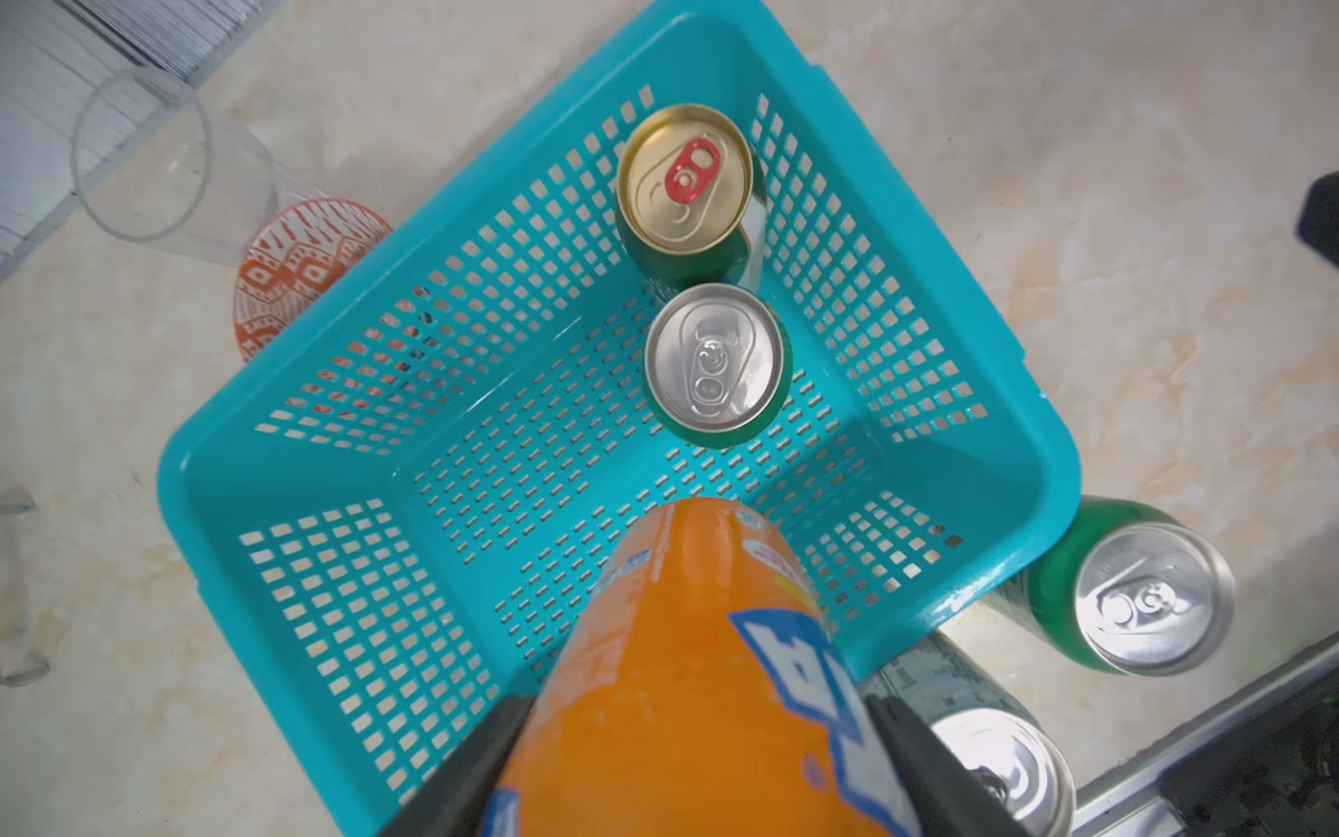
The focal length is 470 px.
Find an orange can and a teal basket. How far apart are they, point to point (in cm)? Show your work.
Orange can: pixel (687, 653), depth ≈ 6.9 cm
Teal basket: pixel (217, 464), depth ≈ 23.2 cm
Difference across the image ≈ 23.2 cm
Depth difference = 23.2 - 6.9 = 16.3 cm
Total distance = √(difference across the image² + depth difference²) = √(23.2² + 16.3²) = 28.4 cm
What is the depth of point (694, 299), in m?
0.181
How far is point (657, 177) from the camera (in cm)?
18.3
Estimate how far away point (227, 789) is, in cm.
33.3
